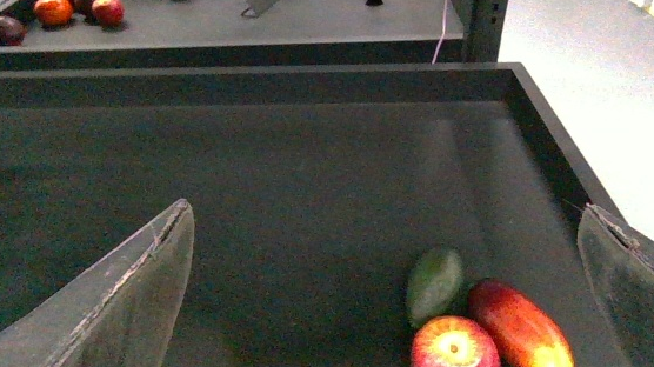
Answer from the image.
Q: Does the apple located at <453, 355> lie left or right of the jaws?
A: right
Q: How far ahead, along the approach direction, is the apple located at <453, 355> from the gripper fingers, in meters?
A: approx. 0.175 meters
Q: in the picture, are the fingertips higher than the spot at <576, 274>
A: yes
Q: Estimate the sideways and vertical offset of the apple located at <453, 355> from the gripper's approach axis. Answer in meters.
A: 0.086 meters right; 0.323 meters down
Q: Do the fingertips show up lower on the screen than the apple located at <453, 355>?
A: no
